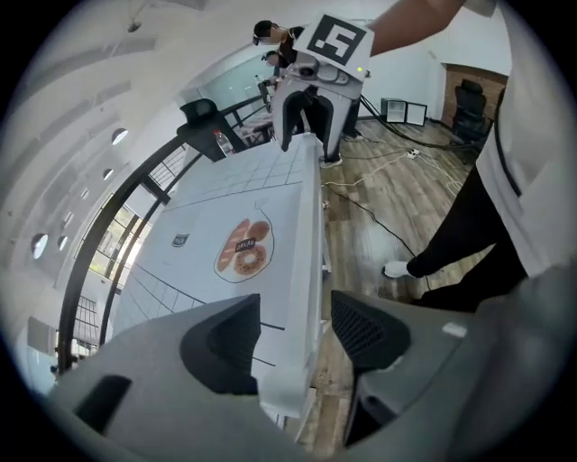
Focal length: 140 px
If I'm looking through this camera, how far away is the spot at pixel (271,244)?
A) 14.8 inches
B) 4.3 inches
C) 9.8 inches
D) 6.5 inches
C) 9.8 inches
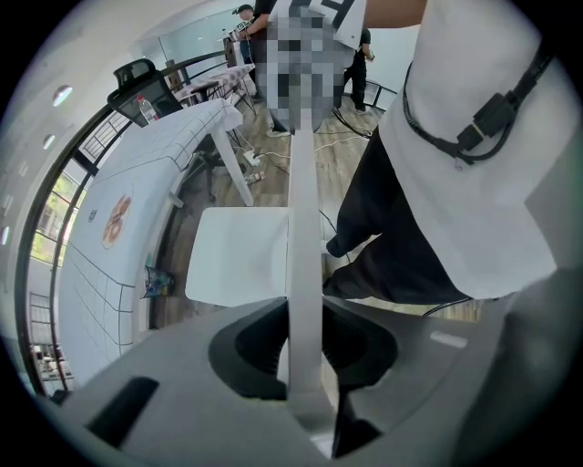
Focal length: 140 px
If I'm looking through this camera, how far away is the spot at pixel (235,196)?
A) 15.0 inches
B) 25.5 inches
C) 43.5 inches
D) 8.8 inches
C) 43.5 inches
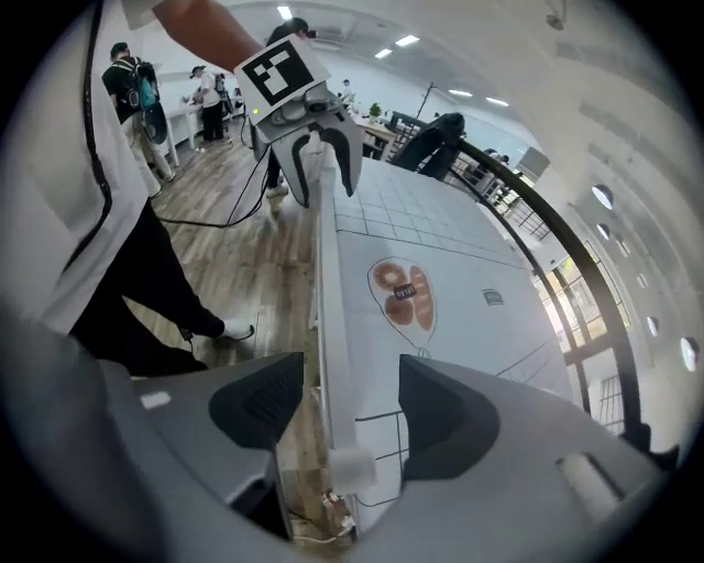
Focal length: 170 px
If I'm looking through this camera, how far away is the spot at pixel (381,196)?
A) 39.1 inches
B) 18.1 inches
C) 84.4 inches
B) 18.1 inches
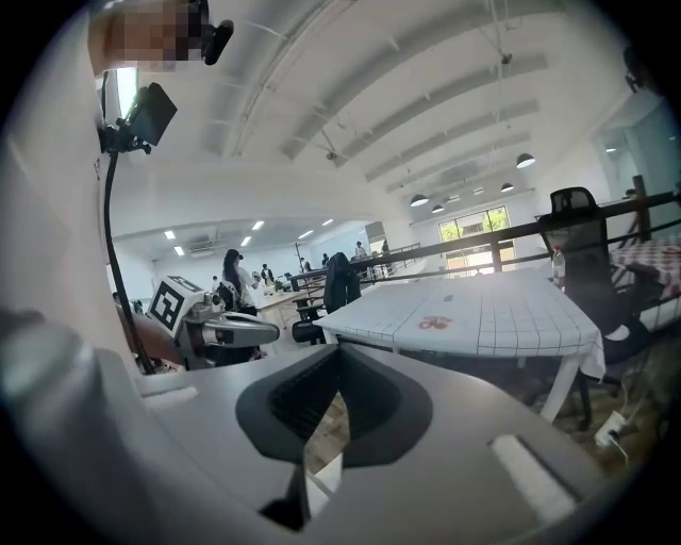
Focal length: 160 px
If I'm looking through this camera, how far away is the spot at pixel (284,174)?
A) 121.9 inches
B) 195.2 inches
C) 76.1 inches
A) 121.9 inches
